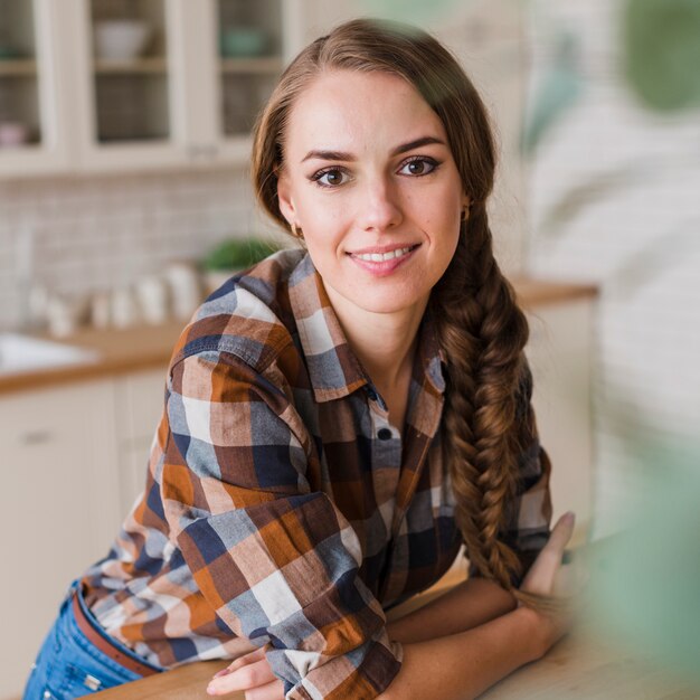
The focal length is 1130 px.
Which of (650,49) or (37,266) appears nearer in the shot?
(650,49)

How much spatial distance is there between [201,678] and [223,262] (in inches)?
111

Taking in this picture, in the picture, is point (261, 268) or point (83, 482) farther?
point (83, 482)

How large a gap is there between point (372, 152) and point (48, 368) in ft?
6.68

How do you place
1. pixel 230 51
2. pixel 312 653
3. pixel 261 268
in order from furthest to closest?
pixel 230 51 > pixel 261 268 > pixel 312 653

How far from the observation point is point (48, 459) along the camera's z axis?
312 centimetres

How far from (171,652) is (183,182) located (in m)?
2.89

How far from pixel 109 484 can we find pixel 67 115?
113cm

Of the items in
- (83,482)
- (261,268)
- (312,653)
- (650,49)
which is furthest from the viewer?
(83,482)

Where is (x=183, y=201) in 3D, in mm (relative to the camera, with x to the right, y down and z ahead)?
(-613, -547, 4156)

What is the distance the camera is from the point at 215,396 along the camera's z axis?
4.16 feet

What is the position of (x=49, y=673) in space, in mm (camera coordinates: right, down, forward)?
(-426, 460, 1600)

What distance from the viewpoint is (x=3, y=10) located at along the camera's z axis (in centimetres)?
332

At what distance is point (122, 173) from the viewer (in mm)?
3949

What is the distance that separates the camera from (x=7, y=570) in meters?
3.06

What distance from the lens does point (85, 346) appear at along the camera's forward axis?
345 centimetres

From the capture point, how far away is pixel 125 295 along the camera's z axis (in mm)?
3881

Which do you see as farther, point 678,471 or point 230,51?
point 230,51

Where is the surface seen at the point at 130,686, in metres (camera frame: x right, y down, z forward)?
(-0.25, 0.38, 1.27)

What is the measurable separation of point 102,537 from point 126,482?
0.17m

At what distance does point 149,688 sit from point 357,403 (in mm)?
439

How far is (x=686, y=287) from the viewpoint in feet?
1.24

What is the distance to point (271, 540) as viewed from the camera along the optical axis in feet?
4.01
